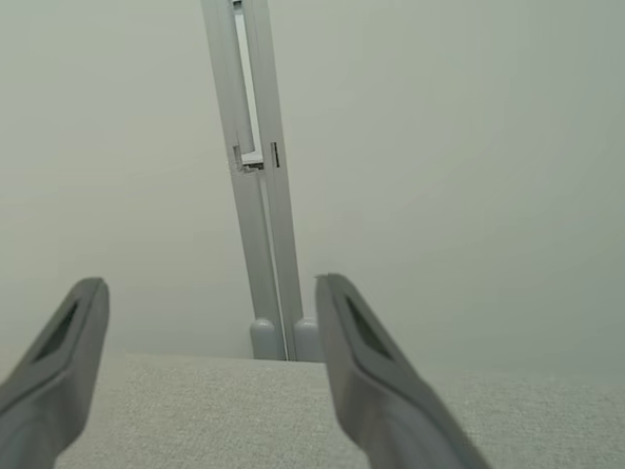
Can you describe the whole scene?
Two grey gripper fingers reach in from the bottom of the view, over a light, speckled surface. Behind it are plain, pale panels divided by a slightly tilted grey strip with a narrow slot near the top. No loose objects are visible between the fingers.
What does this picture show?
A view between two grey gripper fingers of a speckled light surface, with pale panels and a grey vertical frame strip behind it.
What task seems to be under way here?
No clear task; the gripper is empty
Which of point x=140, y=278 or point x=381, y=164 is the shorter distance from the camera? Reply in plain English.
Point x=381, y=164 is the nearer one.
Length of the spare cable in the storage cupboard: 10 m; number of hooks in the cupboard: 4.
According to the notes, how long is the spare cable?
10 m
Along the viewing direction, how far away is the point at x=257, y=221? Use inches. Reply in plain English.
29.2 inches or so.
